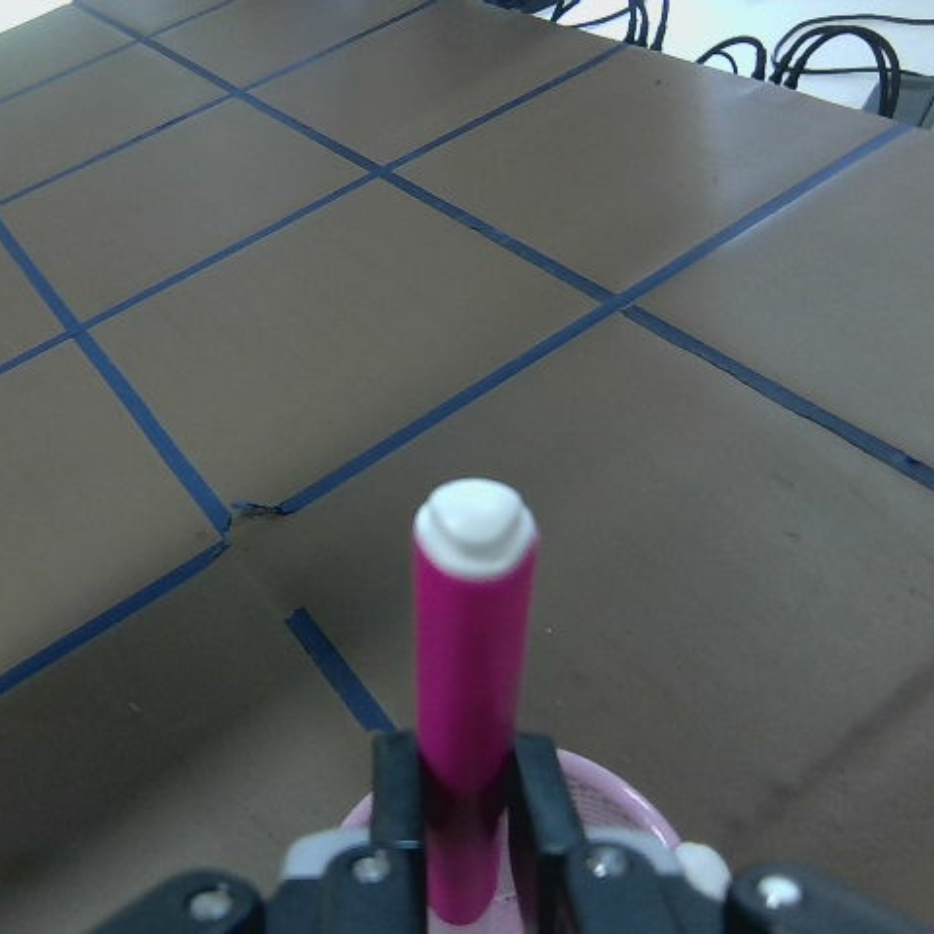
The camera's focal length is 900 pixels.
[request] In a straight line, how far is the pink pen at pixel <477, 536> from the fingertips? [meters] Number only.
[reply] 0.074
